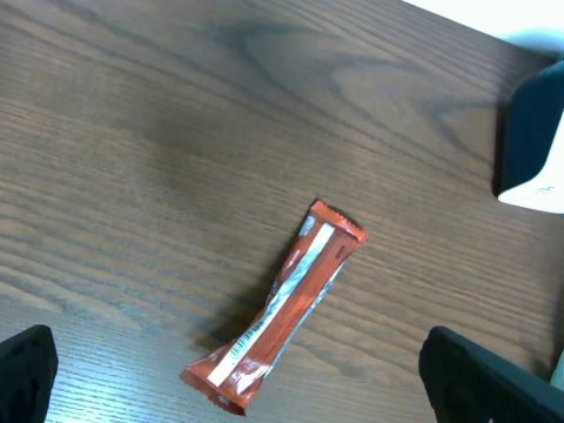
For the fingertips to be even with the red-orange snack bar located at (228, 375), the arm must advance 11 cm.
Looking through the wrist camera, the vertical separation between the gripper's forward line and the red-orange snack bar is 14 cm down.
